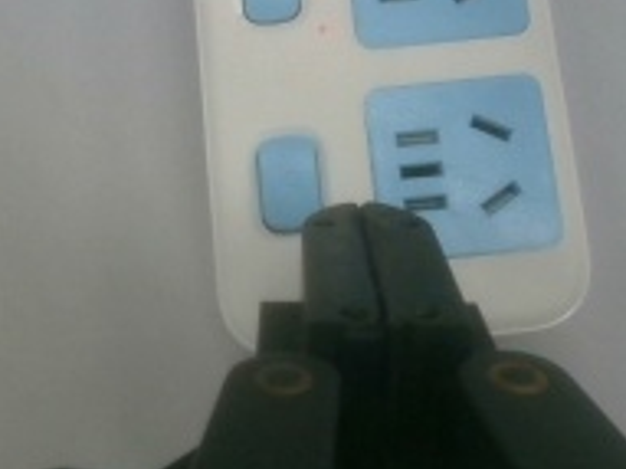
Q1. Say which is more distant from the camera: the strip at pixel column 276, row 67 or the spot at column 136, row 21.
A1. The spot at column 136, row 21 is farther.

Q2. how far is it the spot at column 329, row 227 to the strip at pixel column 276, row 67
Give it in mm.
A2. About 49 mm apart.

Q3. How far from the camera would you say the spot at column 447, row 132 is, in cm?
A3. Estimated at 13.8 cm.

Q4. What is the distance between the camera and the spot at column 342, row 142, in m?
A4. The depth is 0.138 m.

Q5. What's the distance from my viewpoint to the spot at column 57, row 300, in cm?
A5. Somewhere near 16.3 cm.

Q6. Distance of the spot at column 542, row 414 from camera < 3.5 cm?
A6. no

